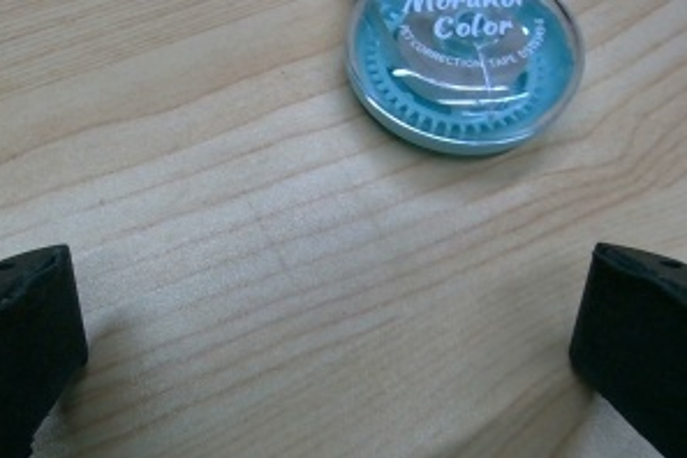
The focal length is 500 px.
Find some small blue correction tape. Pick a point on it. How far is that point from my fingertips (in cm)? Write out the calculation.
Where the fingertips would meet: pixel (316, 256), depth ≈ 10.8 cm
Small blue correction tape: pixel (466, 65), depth ≈ 10.5 cm
Ahead = object depth - fingertip depth = 10.5 - 10.8 = -0.3 cm
Right of the fingertips ≈ 3.2 cm
Down from the fingertips ≈ -4.0 cm
Total distance = √(ahead² + right² + down²) = √((-0.3)² + 3.2² + (-4.0)²) = 5.1 cm
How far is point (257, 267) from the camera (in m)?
0.102
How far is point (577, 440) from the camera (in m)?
0.090
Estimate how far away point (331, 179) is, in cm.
11.0
